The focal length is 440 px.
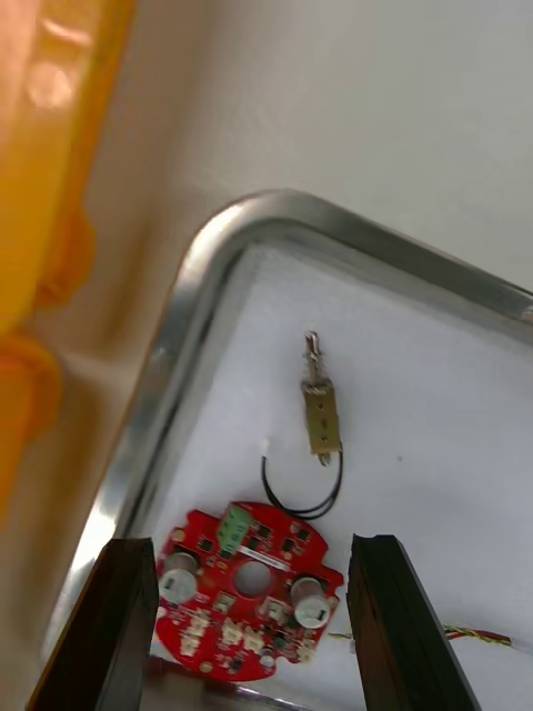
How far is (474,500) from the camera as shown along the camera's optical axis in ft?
0.704

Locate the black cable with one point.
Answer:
(339, 479)

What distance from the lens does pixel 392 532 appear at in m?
0.217

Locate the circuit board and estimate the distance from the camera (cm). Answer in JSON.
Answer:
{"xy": [247, 604], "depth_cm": 21.1}

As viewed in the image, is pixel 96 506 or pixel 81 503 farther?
pixel 81 503

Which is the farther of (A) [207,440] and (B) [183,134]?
(A) [207,440]

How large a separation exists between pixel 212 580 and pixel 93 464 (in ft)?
0.261

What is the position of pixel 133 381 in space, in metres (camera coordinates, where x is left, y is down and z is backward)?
(0.056, 0.017, -0.201)

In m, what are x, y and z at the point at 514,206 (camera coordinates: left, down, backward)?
(-0.114, -0.061, -0.190)

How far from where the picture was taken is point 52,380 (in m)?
0.190

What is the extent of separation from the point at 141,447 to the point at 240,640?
0.375 feet

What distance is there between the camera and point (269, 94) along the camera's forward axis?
178mm

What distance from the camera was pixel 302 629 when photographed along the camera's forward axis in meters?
0.214

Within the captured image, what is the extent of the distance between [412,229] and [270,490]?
0.137m

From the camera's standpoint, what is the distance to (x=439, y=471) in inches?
8.30

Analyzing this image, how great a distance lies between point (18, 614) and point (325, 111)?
28.3 cm

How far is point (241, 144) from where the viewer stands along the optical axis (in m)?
0.182

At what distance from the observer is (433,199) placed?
188mm

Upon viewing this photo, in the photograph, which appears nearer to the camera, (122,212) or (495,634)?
(122,212)
